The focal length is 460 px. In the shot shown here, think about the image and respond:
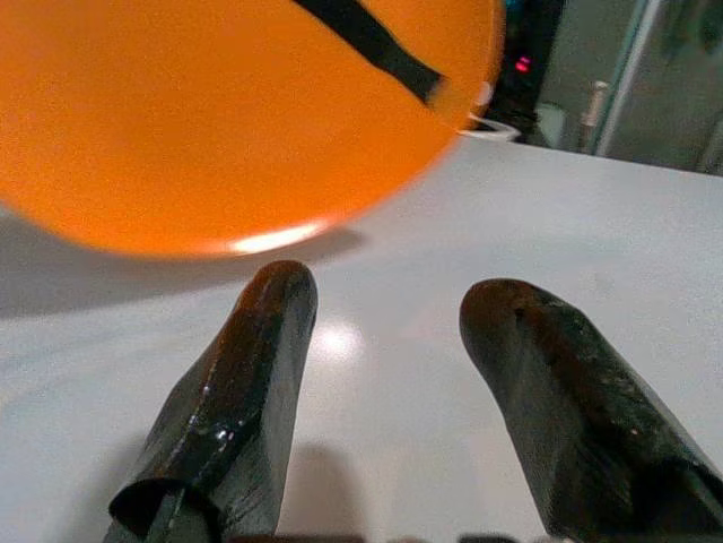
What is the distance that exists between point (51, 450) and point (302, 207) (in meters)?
0.13

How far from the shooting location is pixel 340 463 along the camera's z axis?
13.6 centimetres

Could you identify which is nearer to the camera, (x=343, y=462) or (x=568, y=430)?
(x=568, y=430)

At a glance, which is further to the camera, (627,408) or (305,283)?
(305,283)

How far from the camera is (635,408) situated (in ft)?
0.20

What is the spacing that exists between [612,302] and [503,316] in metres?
0.20

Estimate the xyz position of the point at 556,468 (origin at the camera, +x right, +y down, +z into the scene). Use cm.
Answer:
(3.0, 3.1, 6.9)

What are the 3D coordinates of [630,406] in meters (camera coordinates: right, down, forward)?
(0.036, 0.019, 0.061)

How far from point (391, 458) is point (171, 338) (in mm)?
100

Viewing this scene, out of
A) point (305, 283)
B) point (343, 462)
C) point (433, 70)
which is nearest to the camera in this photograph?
point (305, 283)

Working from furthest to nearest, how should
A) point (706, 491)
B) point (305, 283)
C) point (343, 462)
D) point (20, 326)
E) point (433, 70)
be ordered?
point (433, 70)
point (20, 326)
point (343, 462)
point (305, 283)
point (706, 491)

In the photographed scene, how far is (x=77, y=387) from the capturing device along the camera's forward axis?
0.15 meters

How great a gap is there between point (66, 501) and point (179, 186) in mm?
121

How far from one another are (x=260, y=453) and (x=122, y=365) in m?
0.12

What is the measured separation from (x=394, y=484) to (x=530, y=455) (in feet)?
0.20

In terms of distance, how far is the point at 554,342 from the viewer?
7.2cm

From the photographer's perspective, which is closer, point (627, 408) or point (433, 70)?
point (627, 408)

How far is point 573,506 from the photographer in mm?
66

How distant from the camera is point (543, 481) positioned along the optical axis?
0.243 feet

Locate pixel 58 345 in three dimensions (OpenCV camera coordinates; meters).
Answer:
(-0.114, 0.030, 0.172)

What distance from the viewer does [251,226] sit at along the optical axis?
0.667ft

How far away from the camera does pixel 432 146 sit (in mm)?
241

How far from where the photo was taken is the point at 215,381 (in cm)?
6.3
